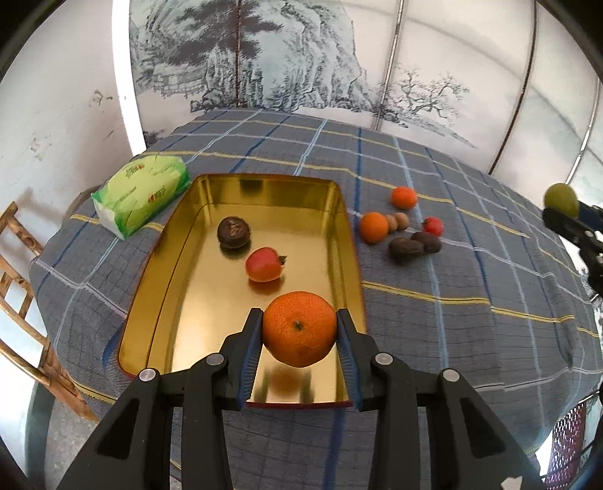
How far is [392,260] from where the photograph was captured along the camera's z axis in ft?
0.850

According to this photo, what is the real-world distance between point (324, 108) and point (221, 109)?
0.348m

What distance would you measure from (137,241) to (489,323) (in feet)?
1.443

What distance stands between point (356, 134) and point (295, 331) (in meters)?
0.580

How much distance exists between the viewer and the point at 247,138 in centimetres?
45.3

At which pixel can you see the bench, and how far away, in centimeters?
[433,287], 23.8 centimeters

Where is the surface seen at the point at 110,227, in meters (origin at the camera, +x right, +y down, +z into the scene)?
(-0.252, -0.039, 0.231)

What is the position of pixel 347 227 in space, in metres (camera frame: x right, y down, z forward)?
(0.046, -0.028, 0.219)

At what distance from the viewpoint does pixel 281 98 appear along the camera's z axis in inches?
25.80

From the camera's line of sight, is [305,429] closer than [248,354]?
No

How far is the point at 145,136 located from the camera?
0.778m

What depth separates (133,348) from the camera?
0.132m

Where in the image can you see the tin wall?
(349, 251)

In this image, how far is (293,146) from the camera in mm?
437

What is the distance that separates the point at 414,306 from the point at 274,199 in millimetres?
210

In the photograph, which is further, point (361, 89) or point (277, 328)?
point (361, 89)

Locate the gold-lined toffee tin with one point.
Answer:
(162,287)

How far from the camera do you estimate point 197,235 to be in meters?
0.255

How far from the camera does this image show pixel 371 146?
49.2 centimetres

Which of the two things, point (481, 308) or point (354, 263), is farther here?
point (481, 308)
